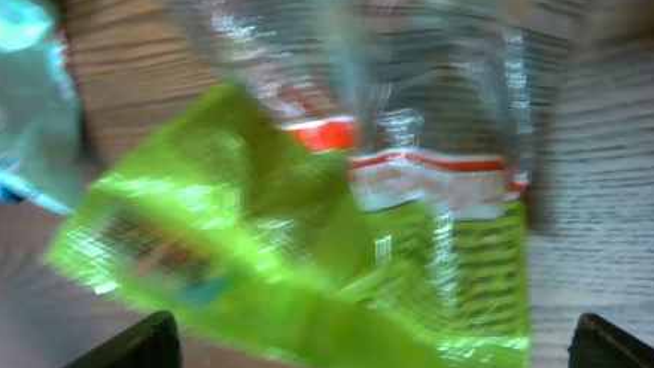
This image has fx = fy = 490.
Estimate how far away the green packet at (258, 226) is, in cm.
14.2
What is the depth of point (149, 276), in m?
0.133
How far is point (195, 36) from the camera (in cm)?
18.4
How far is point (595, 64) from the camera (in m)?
0.131
